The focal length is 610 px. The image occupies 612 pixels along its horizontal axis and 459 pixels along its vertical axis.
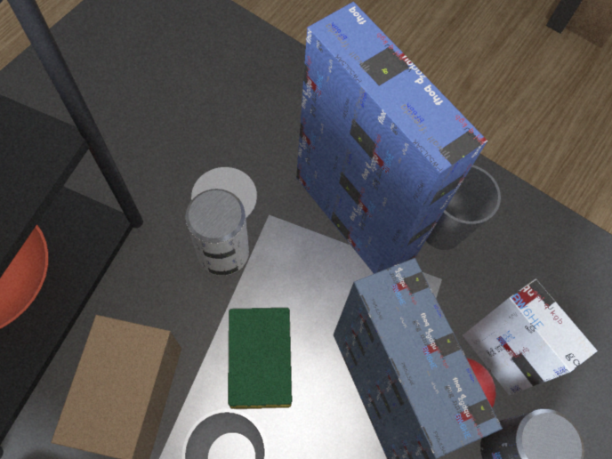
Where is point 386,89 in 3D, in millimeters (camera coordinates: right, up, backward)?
(70, 122, -532)

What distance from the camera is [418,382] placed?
521 millimetres

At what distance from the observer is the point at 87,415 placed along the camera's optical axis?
0.61 meters

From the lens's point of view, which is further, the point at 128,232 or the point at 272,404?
the point at 128,232

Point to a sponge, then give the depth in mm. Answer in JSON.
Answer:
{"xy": [259, 358], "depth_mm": 694}

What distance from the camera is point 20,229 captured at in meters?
0.55

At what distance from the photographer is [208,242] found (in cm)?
66.3

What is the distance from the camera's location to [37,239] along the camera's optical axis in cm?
73.6

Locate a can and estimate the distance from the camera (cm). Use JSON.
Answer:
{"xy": [218, 231], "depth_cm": 66.4}

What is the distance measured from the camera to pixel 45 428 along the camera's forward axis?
27.25 inches

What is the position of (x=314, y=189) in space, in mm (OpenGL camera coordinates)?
(11, 52, -794)

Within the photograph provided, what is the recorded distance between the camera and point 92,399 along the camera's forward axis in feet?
2.03

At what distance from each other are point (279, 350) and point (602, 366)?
0.40 meters

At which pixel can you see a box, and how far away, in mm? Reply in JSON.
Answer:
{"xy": [377, 140], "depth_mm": 564}

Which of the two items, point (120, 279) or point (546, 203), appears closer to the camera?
point (120, 279)

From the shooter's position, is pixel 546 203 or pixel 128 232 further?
pixel 546 203

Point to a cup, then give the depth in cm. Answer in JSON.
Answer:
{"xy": [225, 452], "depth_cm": 68.8}

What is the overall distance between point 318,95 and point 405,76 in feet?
0.36

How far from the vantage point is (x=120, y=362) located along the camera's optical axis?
0.64 metres

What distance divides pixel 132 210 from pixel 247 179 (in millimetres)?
162

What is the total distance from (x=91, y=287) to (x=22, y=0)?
1.322 ft
